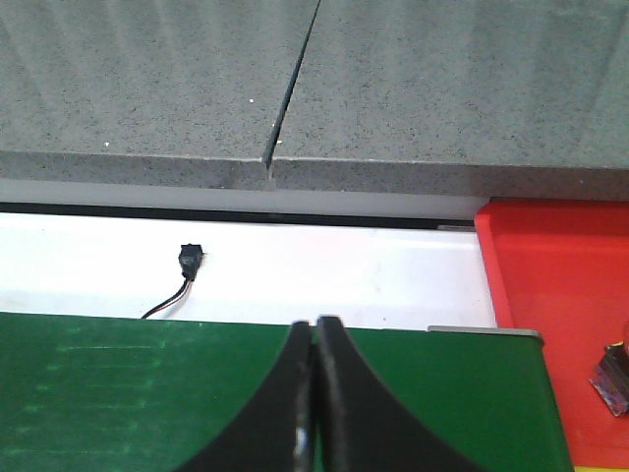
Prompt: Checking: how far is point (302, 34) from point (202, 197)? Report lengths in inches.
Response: approximately 11.7 inches

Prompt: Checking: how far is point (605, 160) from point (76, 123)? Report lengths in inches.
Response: approximately 20.9 inches

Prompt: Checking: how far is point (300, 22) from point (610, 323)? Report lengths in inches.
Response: approximately 21.7 inches

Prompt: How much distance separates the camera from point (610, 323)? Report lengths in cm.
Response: approximately 42.7 centimeters

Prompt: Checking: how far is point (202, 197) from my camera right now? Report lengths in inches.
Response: approximately 20.9 inches

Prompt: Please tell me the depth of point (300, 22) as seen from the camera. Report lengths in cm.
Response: approximately 71.0 centimeters

